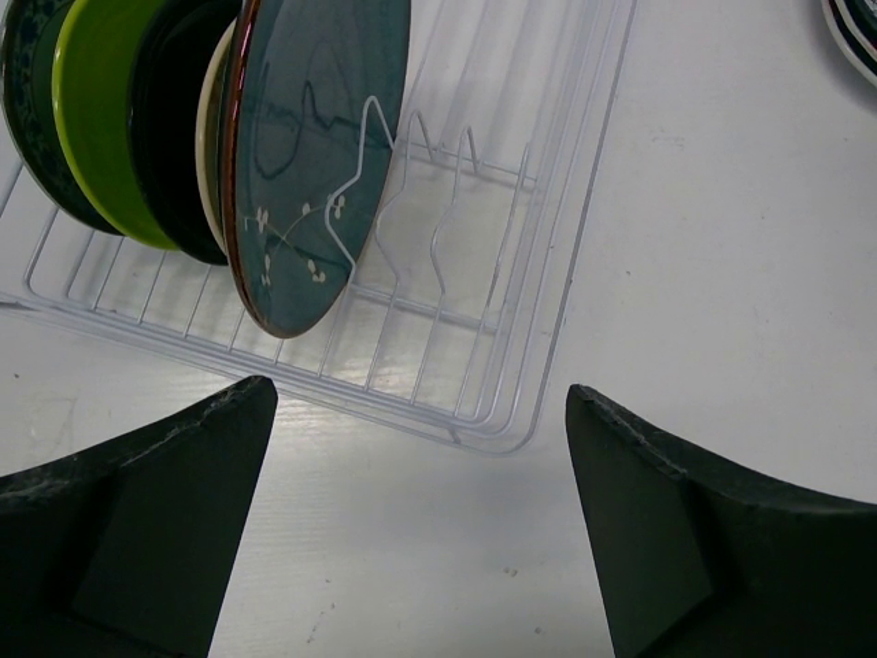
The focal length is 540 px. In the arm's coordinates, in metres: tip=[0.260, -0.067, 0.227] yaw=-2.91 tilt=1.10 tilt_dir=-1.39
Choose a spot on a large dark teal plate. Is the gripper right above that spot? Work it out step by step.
Large dark teal plate: at (309, 61)
Going straight down, the gripper lands at: (399, 426)
Offset right in the picture ~ -0.043 m
Offset up in the picture ~ 0.136 m
Picture right, in the arm's axes = (cos(yaw), sin(yaw)) = (cos(-2.91), sin(-2.91)) = (-0.973, -0.230)
Picture up, in the arm's axes = (-sin(yaw), cos(yaw)) = (0.230, -0.973)
Move = offset right * picture right + offset up * picture up = -0.043 * (-0.973, -0.230) + 0.136 * (0.230, -0.973) = (0.073, -0.122) m
New position = tip + move = (0.260, -0.067) + (0.073, -0.122) = (0.333, -0.189) m
Distance to move = sqrt(0.073**2 + (-0.122)**2) = 0.142 m
Lined up (within 0.02 m)? 0.142 >= 0.02, so no
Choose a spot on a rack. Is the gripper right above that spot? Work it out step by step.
Rack: at (433, 348)
Going straight down, the gripper lands at: (399, 426)
Offset right in the picture ~ 0.023 m
Offset up in the picture ~ 0.052 m
Picture right, in the arm's axes = (cos(yaw), sin(yaw)) = (cos(-2.91), sin(-2.91)) = (-0.973, -0.230)
Picture up, in the arm's axes = (-sin(yaw), cos(yaw)) = (0.230, -0.973)
Move = offset right * picture right + offset up * picture up = 0.023 * (-0.973, -0.230) + 0.052 * (0.230, -0.973) = (-0.010, -0.056) m
New position = tip + move = (0.260, -0.067) + (-0.010, -0.056) = (0.250, -0.123) m
Distance to move = sqrt((-0.010)**2 + (-0.056)**2) = 0.057 m
Lined up (within 0.02 m)? 0.057 >= 0.02, so no
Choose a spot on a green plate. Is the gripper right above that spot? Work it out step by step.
Green plate: at (99, 41)
Going straight down, the gripper lands at: (399, 426)
Offset right in the picture ~ -0.144 m
Offset up in the picture ~ 0.166 m
Picture right, in the arm's axes = (cos(yaw), sin(yaw)) = (cos(-2.91), sin(-2.91)) = (-0.973, -0.230)
Picture up, in the arm's axes = (-sin(yaw), cos(yaw)) = (0.230, -0.973)
Move = offset right * picture right + offset up * picture up = -0.144 * (-0.973, -0.230) + 0.166 * (0.230, -0.973) = (0.178, -0.128) m
New position = tip + move = (0.260, -0.067) + (0.178, -0.128) = (0.438, -0.195) m
Distance to move = sqrt(0.178**2 + (-0.128)**2) = 0.219 m
Lined up (within 0.02 m)? 0.219 >= 0.02, so no
